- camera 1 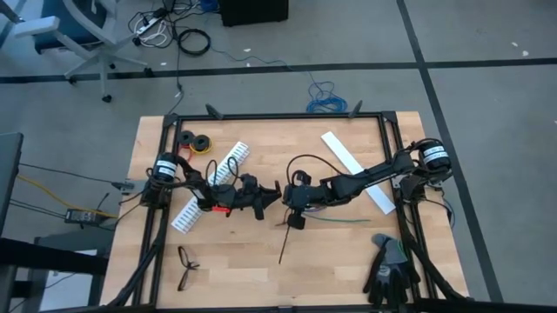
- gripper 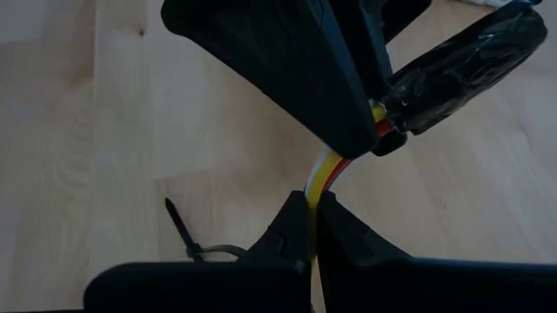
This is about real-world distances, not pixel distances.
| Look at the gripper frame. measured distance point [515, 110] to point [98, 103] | 0.32 m. |
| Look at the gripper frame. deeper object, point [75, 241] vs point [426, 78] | Point [75, 241]. |
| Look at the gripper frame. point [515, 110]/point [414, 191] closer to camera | Point [414, 191]. |
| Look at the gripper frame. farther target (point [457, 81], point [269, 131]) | Point [269, 131]. |
